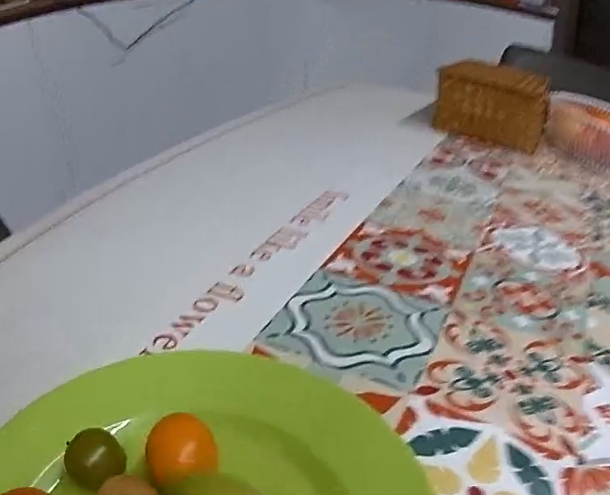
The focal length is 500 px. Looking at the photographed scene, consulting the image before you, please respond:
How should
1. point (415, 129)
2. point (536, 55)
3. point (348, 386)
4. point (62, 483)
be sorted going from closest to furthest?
point (62, 483)
point (348, 386)
point (415, 129)
point (536, 55)

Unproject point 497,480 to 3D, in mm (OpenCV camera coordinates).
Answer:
(95, 106, 207)

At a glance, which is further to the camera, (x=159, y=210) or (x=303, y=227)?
(x=159, y=210)

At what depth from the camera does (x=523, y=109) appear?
2.108 ft

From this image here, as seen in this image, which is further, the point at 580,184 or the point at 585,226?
the point at 580,184

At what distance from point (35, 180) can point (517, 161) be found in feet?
3.003

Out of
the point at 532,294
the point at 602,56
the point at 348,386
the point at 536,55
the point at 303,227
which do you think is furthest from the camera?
the point at 602,56

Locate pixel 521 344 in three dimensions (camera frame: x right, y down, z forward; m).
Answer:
(0.141, 0.056, 0.298)

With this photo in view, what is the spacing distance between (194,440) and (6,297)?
24.6 cm

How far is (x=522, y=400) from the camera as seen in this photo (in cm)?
25.5

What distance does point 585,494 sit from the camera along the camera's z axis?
198 mm

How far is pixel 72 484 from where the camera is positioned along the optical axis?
0.190 m

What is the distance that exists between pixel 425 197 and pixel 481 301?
175 mm

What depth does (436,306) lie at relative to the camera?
0.329 m

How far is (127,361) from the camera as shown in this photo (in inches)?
9.59

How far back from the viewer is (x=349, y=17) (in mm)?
1729

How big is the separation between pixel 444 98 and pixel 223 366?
0.582 m

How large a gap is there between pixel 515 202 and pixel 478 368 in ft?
0.916

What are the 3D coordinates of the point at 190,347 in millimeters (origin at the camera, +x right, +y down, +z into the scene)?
(-69, 59, 287)

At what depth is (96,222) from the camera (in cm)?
44.5

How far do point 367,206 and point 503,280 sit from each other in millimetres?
150

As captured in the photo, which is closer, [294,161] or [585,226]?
[585,226]

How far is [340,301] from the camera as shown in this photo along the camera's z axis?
33.1 cm
